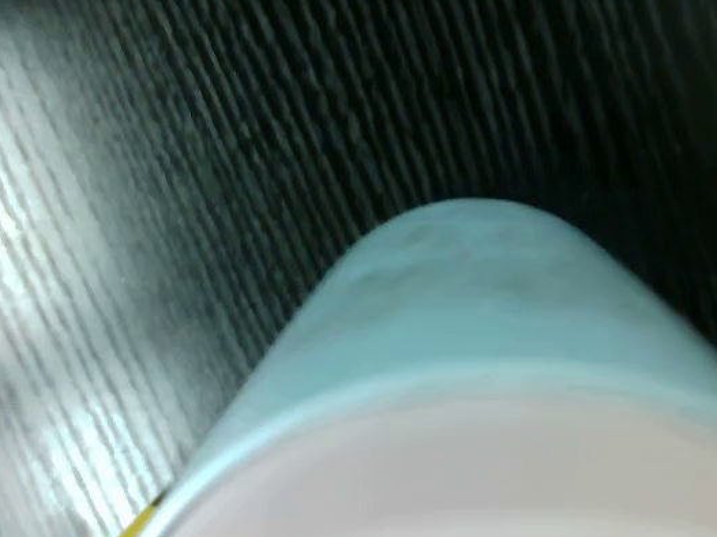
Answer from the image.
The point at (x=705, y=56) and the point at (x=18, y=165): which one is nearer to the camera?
It looks like the point at (x=705, y=56) is nearer.

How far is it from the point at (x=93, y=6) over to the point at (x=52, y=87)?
~0.019 m

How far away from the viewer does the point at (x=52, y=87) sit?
0.169 m or so.

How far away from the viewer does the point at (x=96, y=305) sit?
It's about 0.178 m away.

